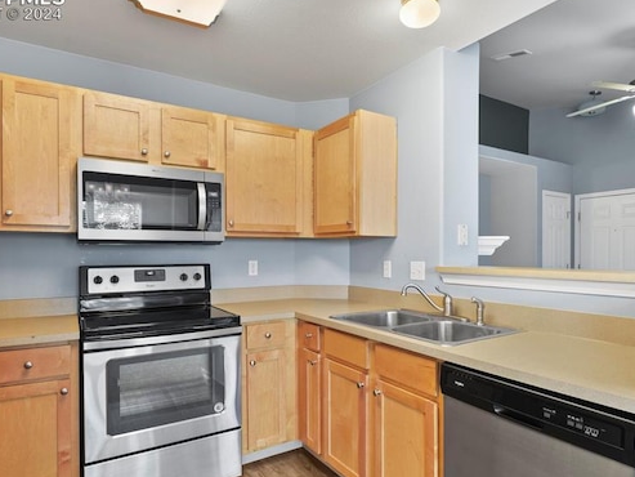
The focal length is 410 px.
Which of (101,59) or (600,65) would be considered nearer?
(101,59)

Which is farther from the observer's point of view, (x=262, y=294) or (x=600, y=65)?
(x=600, y=65)

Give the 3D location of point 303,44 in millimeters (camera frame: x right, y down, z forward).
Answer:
(-84, -1136, 2449)

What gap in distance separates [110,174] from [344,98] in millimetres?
1881

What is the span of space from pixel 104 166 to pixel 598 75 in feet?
14.3

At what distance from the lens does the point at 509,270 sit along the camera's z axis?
2.02 meters

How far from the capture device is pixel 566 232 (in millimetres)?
5446

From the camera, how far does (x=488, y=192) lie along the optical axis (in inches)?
217

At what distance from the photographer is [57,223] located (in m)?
2.15

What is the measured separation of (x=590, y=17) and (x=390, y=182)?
71.1 inches

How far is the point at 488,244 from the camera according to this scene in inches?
109

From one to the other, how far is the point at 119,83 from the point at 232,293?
5.18 feet

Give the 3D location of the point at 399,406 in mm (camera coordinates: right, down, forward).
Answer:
(362, 739, 1788)

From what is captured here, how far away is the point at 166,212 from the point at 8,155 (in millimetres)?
790

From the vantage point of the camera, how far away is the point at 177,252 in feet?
9.13

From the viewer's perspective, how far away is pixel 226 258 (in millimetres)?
2988

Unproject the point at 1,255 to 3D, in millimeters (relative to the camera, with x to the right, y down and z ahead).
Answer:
(-1764, 98, 2288)

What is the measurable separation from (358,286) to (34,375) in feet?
6.76

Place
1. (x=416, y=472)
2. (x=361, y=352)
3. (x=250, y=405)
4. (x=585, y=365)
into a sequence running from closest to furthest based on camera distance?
1. (x=585, y=365)
2. (x=416, y=472)
3. (x=361, y=352)
4. (x=250, y=405)

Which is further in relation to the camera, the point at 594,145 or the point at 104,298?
the point at 594,145

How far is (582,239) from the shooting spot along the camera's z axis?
213 inches

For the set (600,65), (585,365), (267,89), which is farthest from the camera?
(600,65)

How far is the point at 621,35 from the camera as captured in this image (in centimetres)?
314
